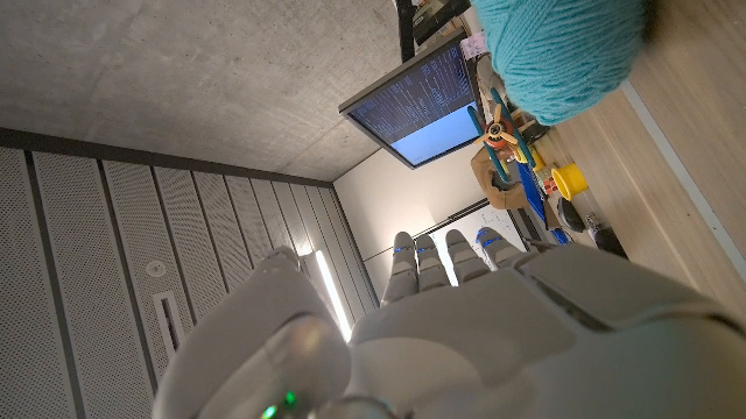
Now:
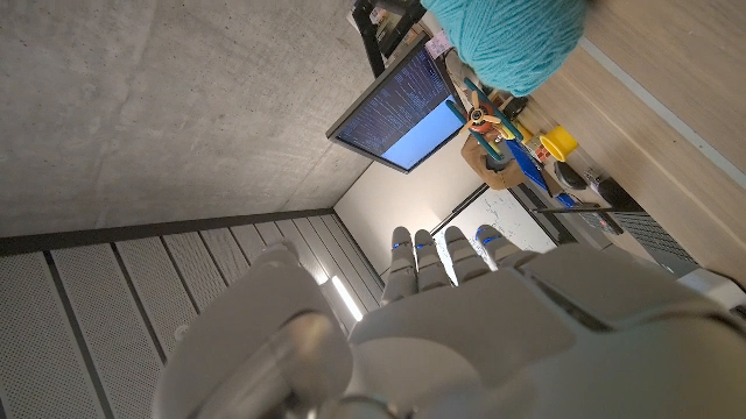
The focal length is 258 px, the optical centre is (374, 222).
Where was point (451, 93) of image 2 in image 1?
[475, 100]
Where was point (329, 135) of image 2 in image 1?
[342, 109]
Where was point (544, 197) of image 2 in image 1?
[540, 228]
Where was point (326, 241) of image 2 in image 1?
[319, 214]
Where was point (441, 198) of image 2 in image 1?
[440, 202]
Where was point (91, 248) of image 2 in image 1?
[76, 160]
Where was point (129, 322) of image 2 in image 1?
[103, 245]
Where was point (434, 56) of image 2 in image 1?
[466, 56]
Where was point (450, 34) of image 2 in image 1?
[488, 37]
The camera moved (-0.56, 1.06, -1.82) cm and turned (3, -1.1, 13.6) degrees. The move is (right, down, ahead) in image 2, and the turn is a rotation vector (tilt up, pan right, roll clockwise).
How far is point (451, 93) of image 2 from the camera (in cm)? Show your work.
In image 1: (475, 100)
Lens distortion: small, but non-square pixels can throw off triangulation
Depth by eye ≈ 84.8 cm
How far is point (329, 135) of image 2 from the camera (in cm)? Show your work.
In image 1: (342, 109)
Lens distortion: small, but non-square pixels can throw off triangulation
Depth by eye ≈ 78.6 cm
